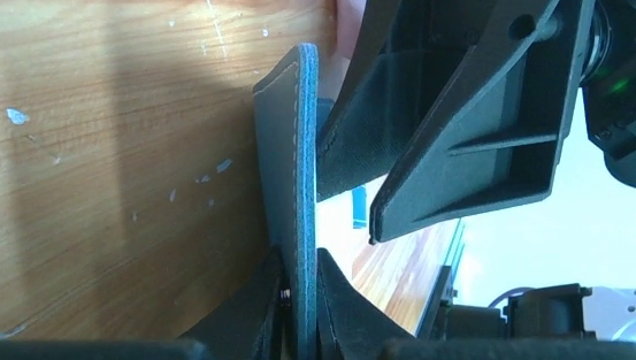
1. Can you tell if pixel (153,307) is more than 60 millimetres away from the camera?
yes
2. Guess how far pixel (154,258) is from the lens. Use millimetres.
125 millimetres
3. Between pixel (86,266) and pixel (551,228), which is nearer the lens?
pixel (86,266)
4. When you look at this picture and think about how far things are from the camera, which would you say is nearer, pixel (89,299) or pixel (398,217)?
pixel (89,299)
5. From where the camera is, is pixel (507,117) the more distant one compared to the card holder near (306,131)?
yes
